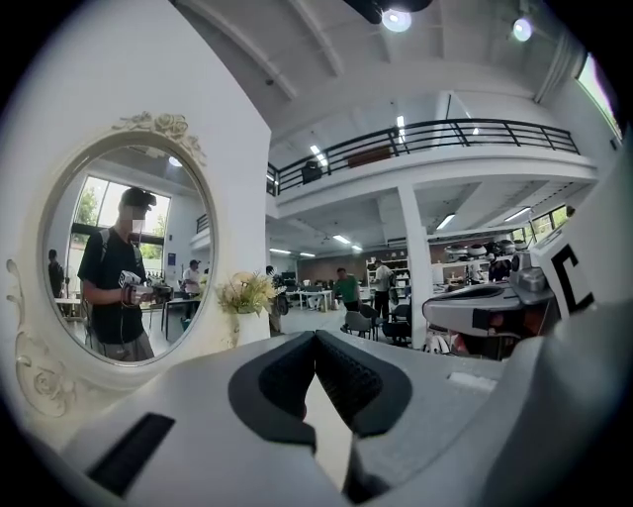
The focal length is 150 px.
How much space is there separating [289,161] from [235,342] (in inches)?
188.85

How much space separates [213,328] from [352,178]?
2594mm

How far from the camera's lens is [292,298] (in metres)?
6.265

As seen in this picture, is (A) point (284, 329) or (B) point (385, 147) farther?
(A) point (284, 329)

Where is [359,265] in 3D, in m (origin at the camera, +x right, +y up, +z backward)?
(1.618, -0.432, -5.466)

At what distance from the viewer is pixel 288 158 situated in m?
4.002

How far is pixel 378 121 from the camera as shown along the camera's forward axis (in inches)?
116.63

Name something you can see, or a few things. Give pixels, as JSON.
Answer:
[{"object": "mirror", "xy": [124, 257]}]

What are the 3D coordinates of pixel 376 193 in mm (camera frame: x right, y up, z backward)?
(975, 991, -2235)

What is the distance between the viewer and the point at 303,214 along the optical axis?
2.966 meters

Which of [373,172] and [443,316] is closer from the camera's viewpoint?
[443,316]

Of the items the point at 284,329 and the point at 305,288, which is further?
the point at 305,288

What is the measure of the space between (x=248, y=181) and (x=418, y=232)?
2150 mm

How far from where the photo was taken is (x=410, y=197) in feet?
6.253

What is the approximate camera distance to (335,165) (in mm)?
2808

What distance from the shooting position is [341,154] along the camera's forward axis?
280.3 cm

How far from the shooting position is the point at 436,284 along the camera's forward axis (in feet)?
6.333

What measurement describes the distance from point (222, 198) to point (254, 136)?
45.5cm
